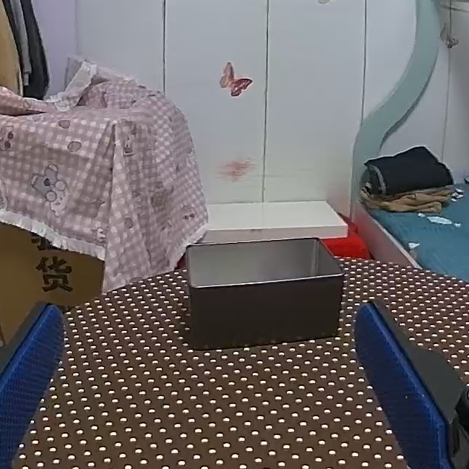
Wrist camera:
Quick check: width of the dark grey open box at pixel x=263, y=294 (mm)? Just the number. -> 142
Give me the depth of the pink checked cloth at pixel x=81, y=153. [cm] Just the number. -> 100.3
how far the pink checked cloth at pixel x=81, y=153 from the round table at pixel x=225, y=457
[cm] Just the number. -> 84.0
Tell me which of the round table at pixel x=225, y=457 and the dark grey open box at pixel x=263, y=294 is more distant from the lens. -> dark grey open box
